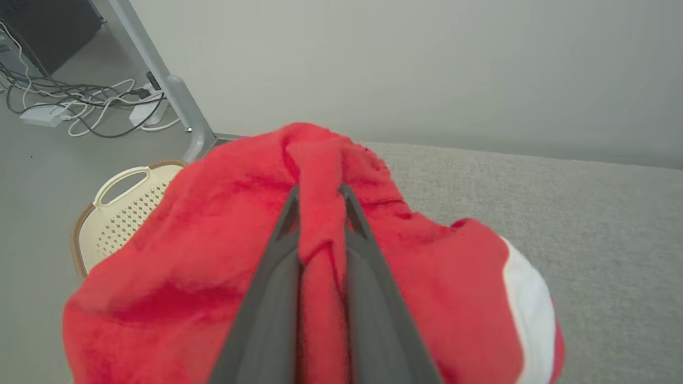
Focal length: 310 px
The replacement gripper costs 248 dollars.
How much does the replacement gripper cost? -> 248 dollars
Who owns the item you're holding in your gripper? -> I can't tell from the photo who owns it.
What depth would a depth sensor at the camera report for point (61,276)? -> About 0.704m.
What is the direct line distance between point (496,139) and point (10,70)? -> About 1.965m.
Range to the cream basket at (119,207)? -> About 0.586m.
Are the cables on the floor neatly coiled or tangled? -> They lie in a loose tangle on the floor.
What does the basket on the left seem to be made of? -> Probably plastic
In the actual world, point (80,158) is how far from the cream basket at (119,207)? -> About 0.544m.
